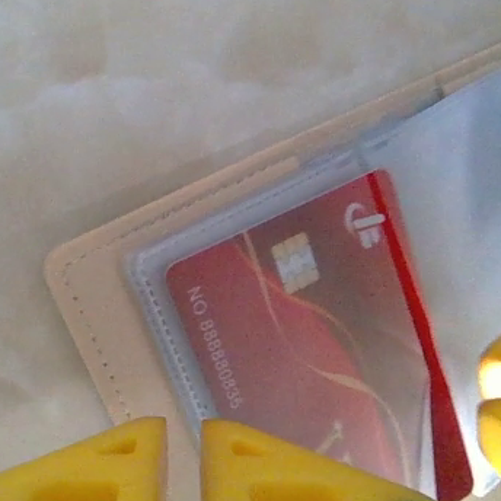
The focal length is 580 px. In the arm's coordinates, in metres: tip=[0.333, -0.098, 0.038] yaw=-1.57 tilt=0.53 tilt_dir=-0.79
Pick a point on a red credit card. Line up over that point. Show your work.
Red credit card: pixel (300, 310)
Going straight down, the gripper lands at: (131, 391)
Error right in the image ≈ 0.036 m
Error up in the image ≈ 0.016 m
Image right, in the arm's axes = (cos(yaw), sin(yaw)) = (cos(-1.57), sin(-1.57)) = (0.001, -1.000)
Image up, in the arm's axes = (-sin(yaw), cos(yaw)) = (1.000, 0.001)
Move = error right × image right + error up × image up = 0.036 × (0.001, -1.000) + 0.016 × (1.000, 0.001) = (0.016, -0.036) m
Target = tip + move = (0.333, -0.098) + (0.016, -0.036) = (0.349, -0.134) m
Distance to move = √(0.016² + (-0.036)²) = 0.039 m
Lined up before the move (within 0.02 m)? 0.039 ≥ 0.02, so no
